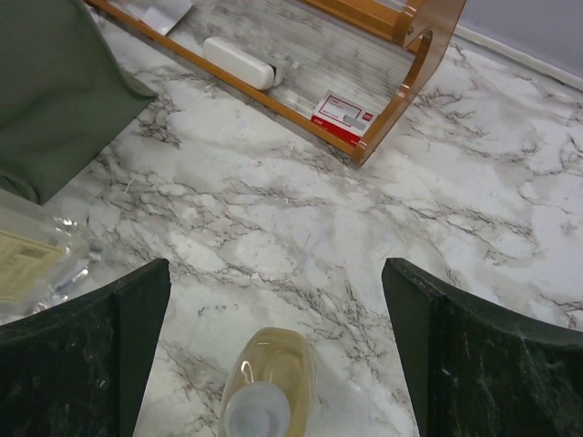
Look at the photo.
Query: What distance is pixel <554, 316> from the camera at?
Result: ~34.0 centimetres.
Query: Please tell me the depth of pixel <135, 214> as seen from the camera.
Result: ~41.4 centimetres.
Query: From where this photo was taken, how far away is pixel <80, 99>?
Result: ~40.1 centimetres.
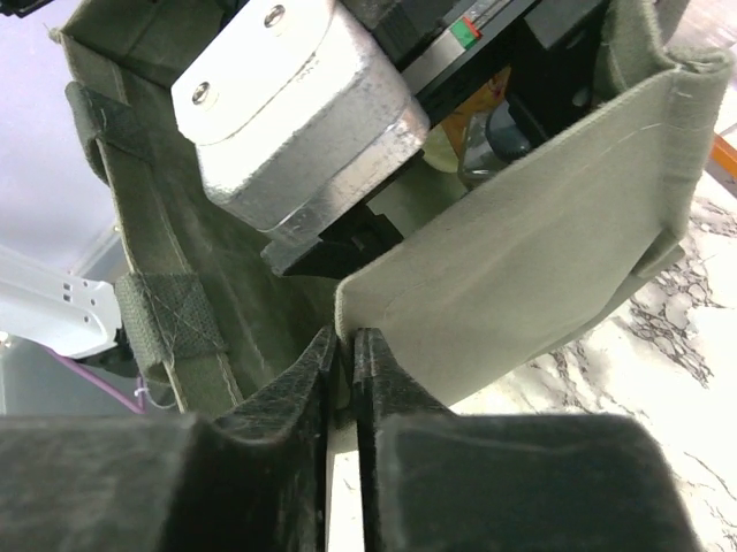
Query: What distance is pixel <295, 384> from the camera at?
Result: ~9.5 centimetres.
Query: Please tell me the depth of pixel <270, 39> as seen from the camera.
Result: ~8.5 centimetres.
Query: From where this photo was taken, how far away is pixel <717, 35>?
Result: ~34.8 centimetres.
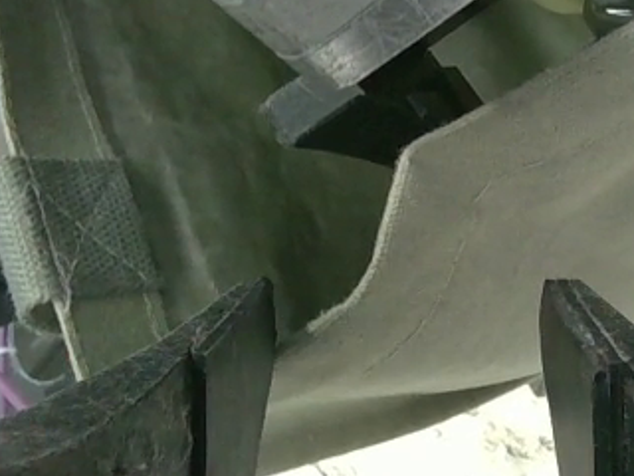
Query: What distance is pixel <502, 60> from the camera at?
Result: ~43.7 centimetres.
Query: Please tell me the depth of pixel <232, 48> as seen from the camera.
Result: ~30.1 centimetres.
Query: From where this photo was taken, how far away is pixel <563, 189>?
Result: ~15.8 centimetres.
